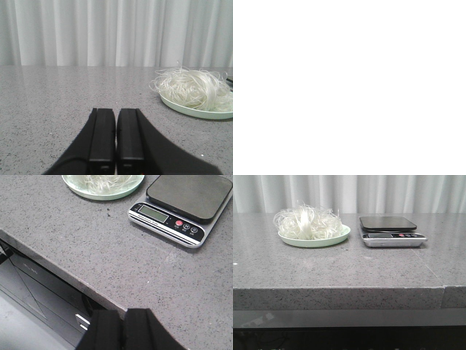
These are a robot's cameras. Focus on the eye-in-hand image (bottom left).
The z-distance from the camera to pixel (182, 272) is 36.7 cm.
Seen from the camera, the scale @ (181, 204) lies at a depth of 41.3 cm.
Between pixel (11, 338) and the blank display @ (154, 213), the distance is 97.8 cm.
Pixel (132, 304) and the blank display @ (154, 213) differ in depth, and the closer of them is pixel (132, 304).
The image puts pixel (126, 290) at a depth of 34.6 cm.
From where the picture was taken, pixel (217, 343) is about 30.2 cm away.
